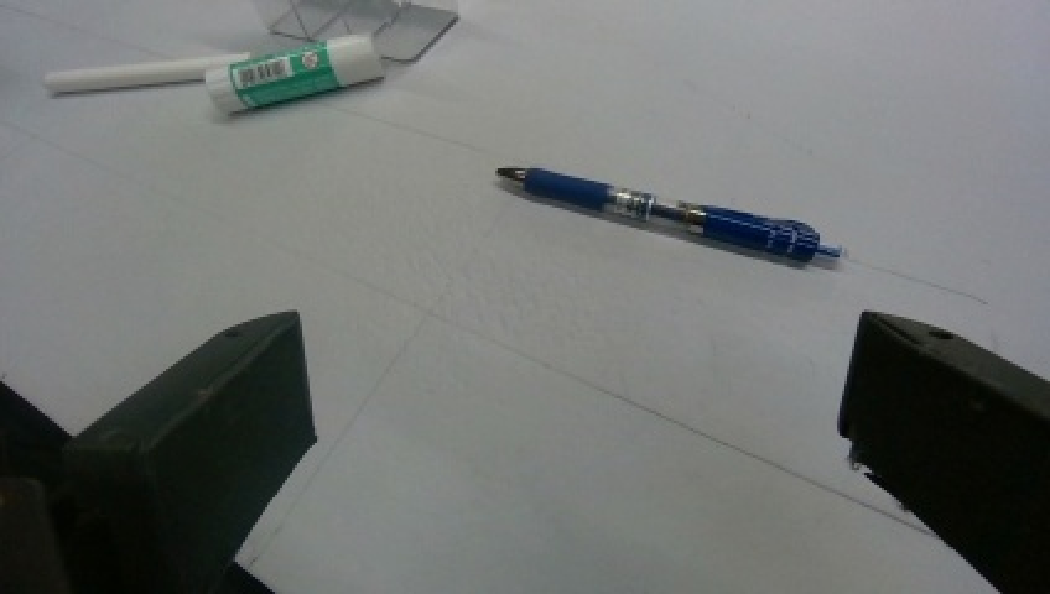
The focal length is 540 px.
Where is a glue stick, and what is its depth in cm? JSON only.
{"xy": [295, 70], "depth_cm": 30.1}
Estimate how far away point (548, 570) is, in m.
0.167
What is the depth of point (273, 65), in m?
0.299
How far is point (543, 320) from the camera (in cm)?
21.7
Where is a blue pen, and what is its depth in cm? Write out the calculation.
Position in the image: (669, 216)
Edge pixels: (502, 168), (841, 252)
Size in the image = √((841 - 502)² + (252 - 168)²) = 349 px
True size ≈ 14.9 cm
Distance = focal length · true size / size in the image = 540 · 14.9 / 349 = 23.1 cm
